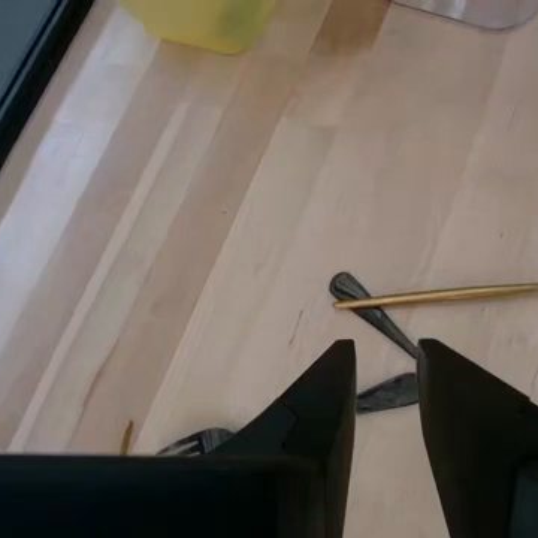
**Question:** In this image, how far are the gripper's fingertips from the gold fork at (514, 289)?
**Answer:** roughly 7 inches

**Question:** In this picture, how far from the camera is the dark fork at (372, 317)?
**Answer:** Close to 12 inches.

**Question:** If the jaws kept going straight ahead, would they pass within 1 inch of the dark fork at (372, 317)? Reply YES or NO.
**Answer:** NO

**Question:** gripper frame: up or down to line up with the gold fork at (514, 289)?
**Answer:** Move down.

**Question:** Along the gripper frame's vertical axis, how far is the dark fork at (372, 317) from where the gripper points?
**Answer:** Move the gripper 3 inches down.

